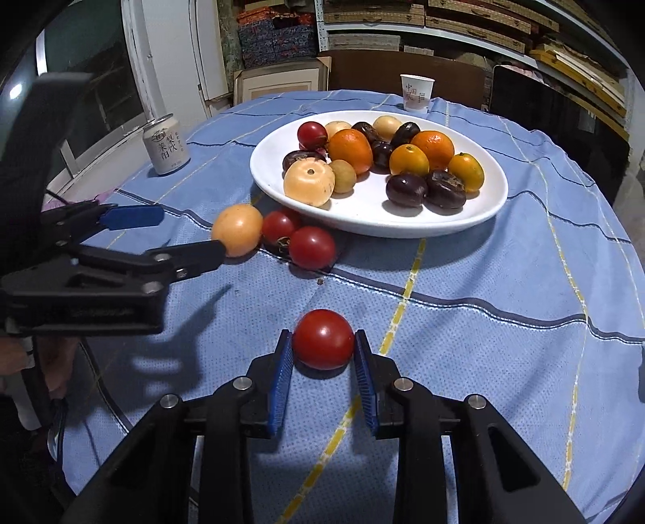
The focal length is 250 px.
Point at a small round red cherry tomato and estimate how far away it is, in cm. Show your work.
Position in the image: (323, 339)
Edges: (323, 308), (323, 371)
Span in pixels = 371 - 308 = 63 px
Physical span ≈ 3.0 cm
Distance from the camera = focal length · physical span / span in pixels = 250 · 3.0 / 63 = 11.9 cm
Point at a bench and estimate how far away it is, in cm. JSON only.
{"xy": [504, 290], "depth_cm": 14.3}
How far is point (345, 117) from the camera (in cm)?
29.0
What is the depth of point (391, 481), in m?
0.082
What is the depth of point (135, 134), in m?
0.866
